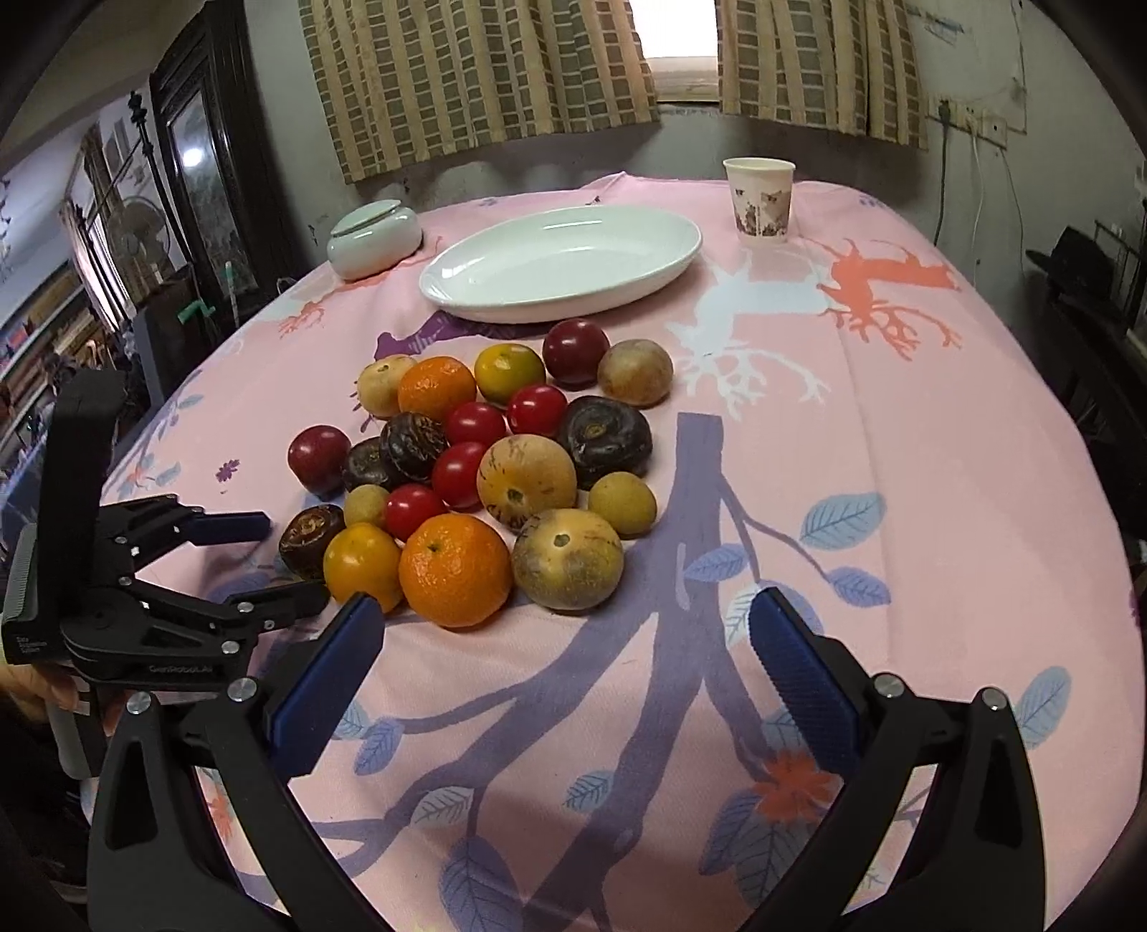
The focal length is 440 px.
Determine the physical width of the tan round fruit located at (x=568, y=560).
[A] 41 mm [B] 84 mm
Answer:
A
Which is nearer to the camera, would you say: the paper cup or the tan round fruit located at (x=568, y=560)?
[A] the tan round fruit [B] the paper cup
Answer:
A
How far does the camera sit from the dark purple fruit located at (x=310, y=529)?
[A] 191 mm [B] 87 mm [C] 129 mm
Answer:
A
